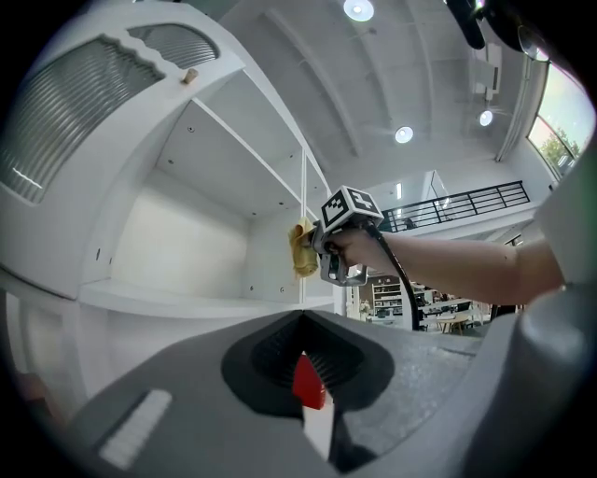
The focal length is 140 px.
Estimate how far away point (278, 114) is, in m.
0.418
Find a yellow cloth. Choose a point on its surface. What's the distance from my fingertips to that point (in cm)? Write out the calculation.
Where the fingertips would meet: at (310, 305), depth ≈ 11.0 cm
Yellow cloth: at (303, 256), depth ≈ 34.4 cm
Forward = object depth - fingertip depth = 34.4 - 11.0 = 23.4 cm
Right of the fingertips ≈ -0.1 cm
Down from the fingertips ≈ -1.4 cm
Total distance = √(forward² + right² + down²) = √(23.4² + (-0.1)² + (-1.4)²) = 23.4 cm
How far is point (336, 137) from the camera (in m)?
3.031
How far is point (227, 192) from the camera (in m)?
0.390
